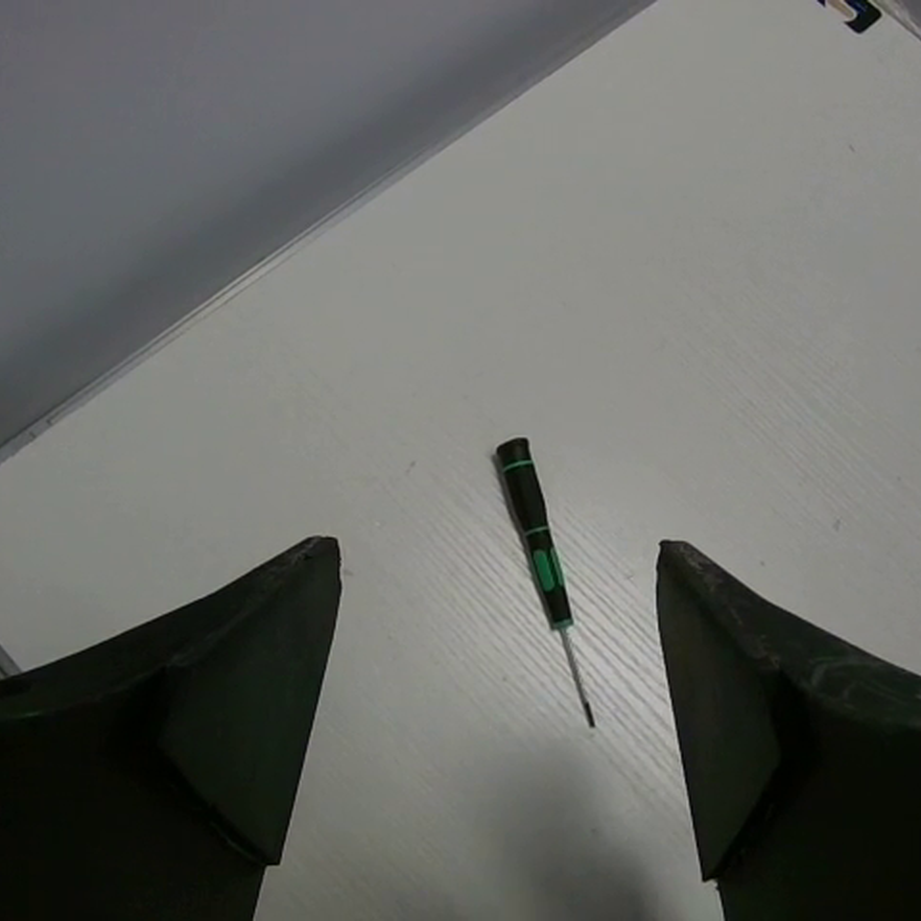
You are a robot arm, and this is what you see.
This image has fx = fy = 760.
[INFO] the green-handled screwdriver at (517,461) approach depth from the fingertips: 16.7 cm.
